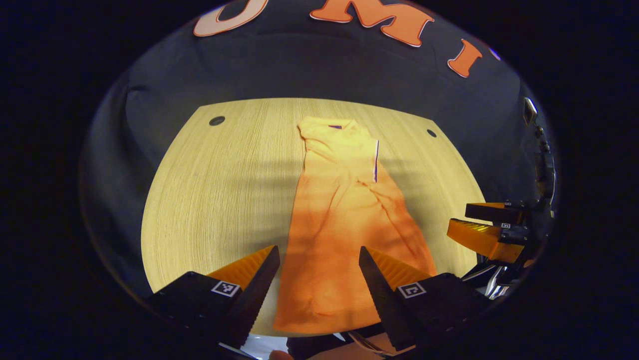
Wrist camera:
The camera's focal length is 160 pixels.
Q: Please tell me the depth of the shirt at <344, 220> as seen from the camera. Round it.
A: around 9 in
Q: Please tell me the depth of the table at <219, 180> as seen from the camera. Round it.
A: around 10 in
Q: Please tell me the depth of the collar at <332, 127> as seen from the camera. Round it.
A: around 14 in
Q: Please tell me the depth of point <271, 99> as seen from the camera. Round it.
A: around 18 in
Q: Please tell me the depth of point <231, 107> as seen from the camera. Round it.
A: around 17 in
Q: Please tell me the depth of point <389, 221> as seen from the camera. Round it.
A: around 9 in
